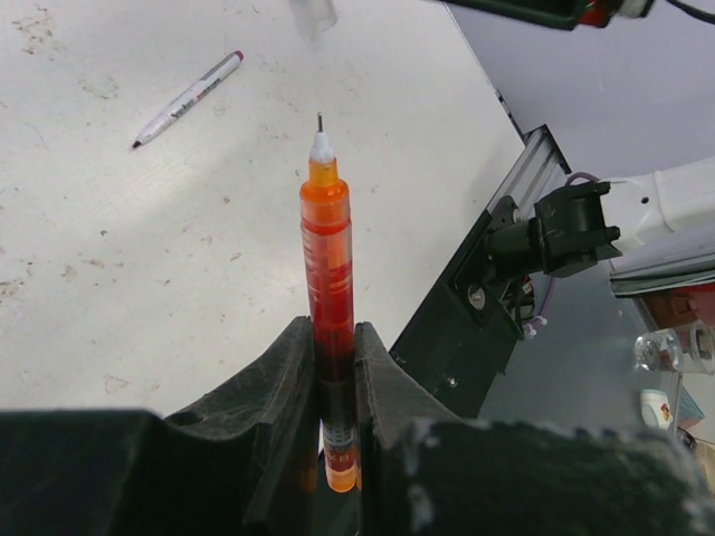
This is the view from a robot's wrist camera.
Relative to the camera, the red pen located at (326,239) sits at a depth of 9.3 centimetres.
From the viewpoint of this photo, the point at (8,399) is 25.3 centimetres away.
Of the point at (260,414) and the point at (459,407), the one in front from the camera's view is the point at (260,414).
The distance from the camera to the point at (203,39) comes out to 39.0 centimetres.
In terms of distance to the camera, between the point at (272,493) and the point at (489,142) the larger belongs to the point at (489,142).
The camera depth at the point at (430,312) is 49.5 centimetres.
